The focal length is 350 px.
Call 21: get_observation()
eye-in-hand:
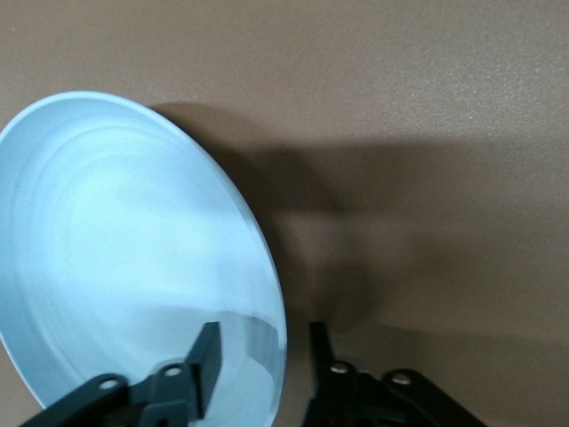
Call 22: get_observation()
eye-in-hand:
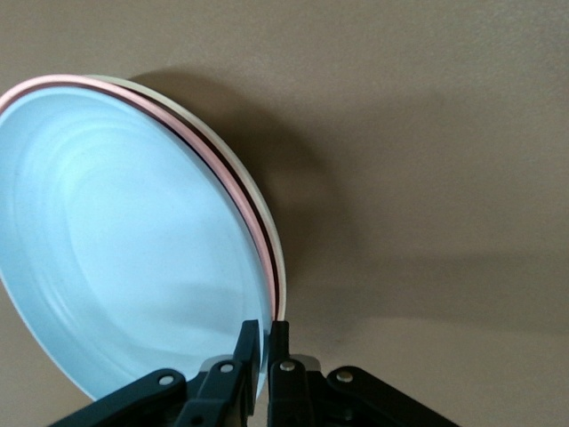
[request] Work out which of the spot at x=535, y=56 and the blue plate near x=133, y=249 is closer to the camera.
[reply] the spot at x=535, y=56
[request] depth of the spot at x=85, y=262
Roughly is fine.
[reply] 9 inches
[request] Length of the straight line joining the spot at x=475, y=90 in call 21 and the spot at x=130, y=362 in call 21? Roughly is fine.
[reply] 9 inches
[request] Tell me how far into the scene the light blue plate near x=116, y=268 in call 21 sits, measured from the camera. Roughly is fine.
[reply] 8 inches
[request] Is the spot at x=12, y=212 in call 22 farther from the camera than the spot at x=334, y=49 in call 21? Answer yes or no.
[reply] yes
